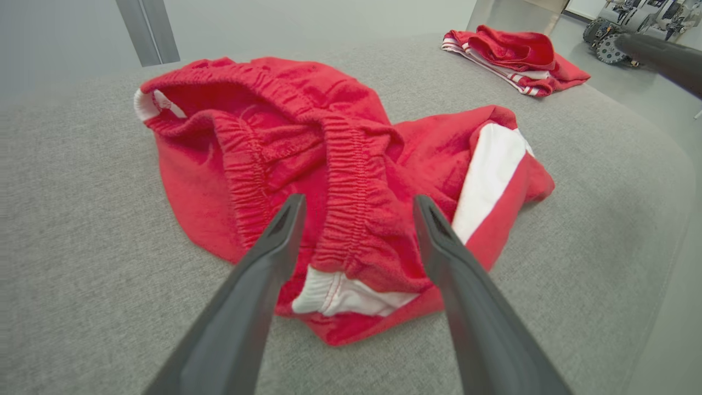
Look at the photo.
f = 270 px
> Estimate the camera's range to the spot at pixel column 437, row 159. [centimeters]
16.7cm.
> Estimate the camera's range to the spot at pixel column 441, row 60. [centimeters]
38.4cm.
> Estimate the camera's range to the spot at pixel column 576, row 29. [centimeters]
238.5cm.
